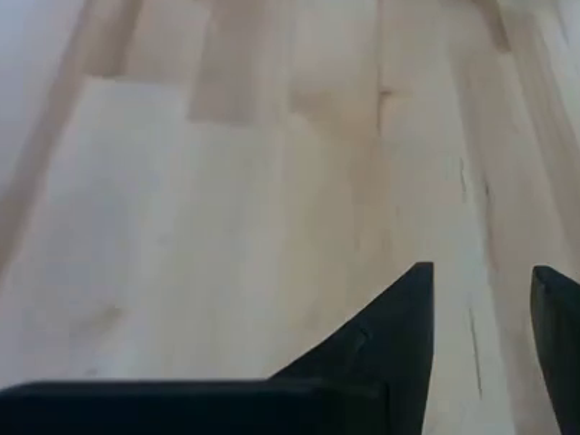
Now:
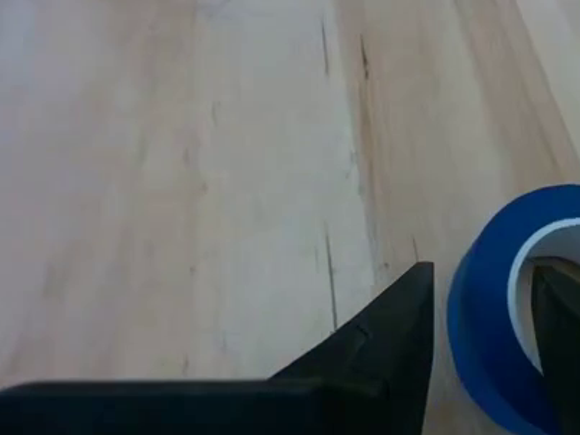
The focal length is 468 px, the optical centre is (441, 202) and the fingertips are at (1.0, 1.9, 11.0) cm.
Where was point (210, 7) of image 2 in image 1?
[389, 142]
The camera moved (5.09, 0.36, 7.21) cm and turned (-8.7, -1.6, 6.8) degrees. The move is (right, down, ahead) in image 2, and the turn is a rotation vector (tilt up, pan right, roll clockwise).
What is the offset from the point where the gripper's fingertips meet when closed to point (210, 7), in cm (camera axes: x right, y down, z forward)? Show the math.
Same point in image 1: (389, 142)
Lens distortion: small
With the camera's turn undone = (389, 142) rotated by (8.7, 1.6, -6.8) degrees = (390, 74)
Shift in x = 390 - 210 = 180 px
Pixels from centre = 390 - 441 = -51 px
Depth = (focal length · move right - pixels from centre · move ahead) / shift = (468 · 5.09 - (-51) · 7.21) / 180 = (2382.12 - (-367.71)) / 180 = 2749.83 / 180 = 15.3 cm
Right of the camera = (x - centre x) · depth / focal length = (210 - 441) · 15.3 / 468 = -7.6 cm
Down from the camera = (y - centre y) · depth / focal length = (7 - 202) · 15.3 / 468 = -6.4 cm
Offset = (right, down, depth) - fingertips = (-7.6, -6.4, 15.3) - (1.0, 1.9, 11.0) = (-8.6, -8.3, 4.3) cm
Between the fingers? no
